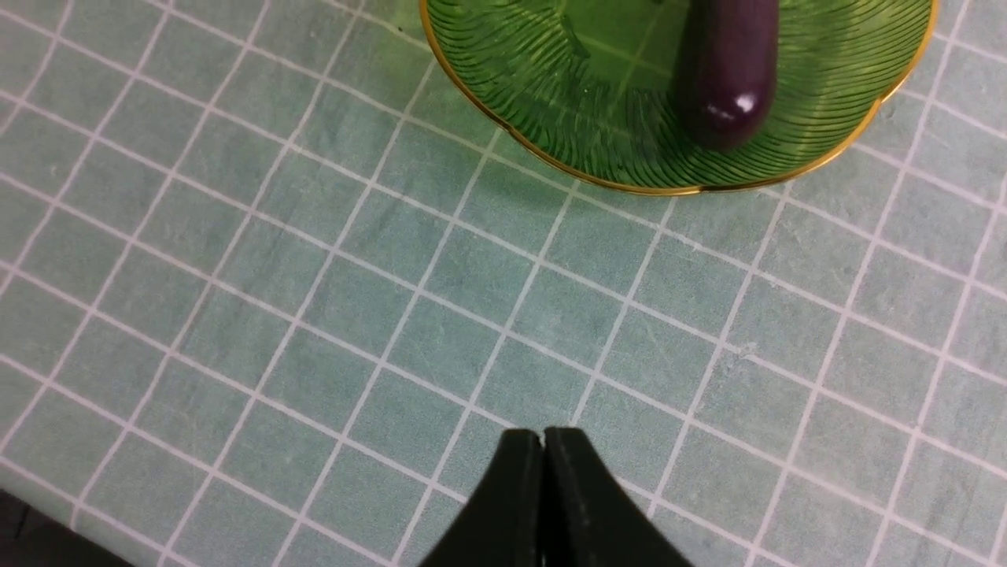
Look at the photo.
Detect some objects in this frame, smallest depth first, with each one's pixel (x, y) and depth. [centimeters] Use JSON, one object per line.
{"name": "purple eggplant", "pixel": [728, 83], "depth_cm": 32.0}
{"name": "green glass bowl", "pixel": [588, 87], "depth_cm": 37.0}

